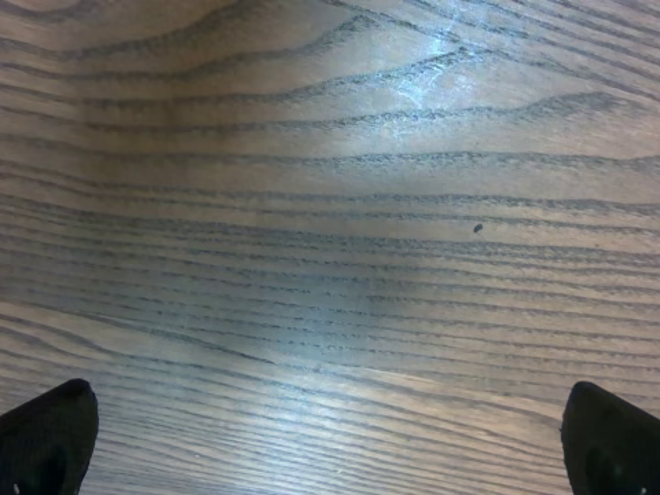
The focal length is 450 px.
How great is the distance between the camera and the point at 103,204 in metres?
0.147

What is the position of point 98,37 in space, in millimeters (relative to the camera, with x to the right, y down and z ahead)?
(-68, -61, 129)

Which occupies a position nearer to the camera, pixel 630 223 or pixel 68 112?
pixel 68 112

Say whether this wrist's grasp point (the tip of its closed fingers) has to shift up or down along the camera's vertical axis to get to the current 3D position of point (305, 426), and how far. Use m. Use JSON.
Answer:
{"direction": "down", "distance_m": 0.041}

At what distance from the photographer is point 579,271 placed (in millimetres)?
167

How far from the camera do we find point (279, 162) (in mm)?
145

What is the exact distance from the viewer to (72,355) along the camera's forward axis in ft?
0.544

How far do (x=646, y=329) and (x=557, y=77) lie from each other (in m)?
0.109

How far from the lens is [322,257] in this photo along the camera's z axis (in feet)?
0.519

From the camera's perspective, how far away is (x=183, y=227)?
15.1 cm

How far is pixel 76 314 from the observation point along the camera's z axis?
16.0cm

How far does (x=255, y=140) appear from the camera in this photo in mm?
142

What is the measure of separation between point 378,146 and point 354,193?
17 mm

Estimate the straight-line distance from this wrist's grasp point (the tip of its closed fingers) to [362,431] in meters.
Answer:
0.103

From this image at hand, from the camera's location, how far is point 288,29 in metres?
0.132

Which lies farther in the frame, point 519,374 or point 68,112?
point 519,374

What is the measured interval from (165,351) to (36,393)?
5.6cm

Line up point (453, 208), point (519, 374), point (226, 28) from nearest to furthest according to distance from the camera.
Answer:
point (226, 28)
point (453, 208)
point (519, 374)

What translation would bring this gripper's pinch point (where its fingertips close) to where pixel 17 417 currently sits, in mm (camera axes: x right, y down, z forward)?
(-51, -5, -21)

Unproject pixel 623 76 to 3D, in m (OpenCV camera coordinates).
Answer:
(0.094, -0.055, 0.142)

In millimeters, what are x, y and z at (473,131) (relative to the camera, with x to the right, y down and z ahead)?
(47, -38, 146)

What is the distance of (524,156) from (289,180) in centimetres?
7.9

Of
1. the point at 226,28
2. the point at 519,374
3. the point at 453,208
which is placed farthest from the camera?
the point at 519,374

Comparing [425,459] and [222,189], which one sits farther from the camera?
[425,459]

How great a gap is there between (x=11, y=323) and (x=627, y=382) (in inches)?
9.62

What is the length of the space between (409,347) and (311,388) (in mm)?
42

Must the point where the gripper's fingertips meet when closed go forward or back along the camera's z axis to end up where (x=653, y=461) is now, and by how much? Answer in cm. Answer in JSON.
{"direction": "back", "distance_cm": 2.7}
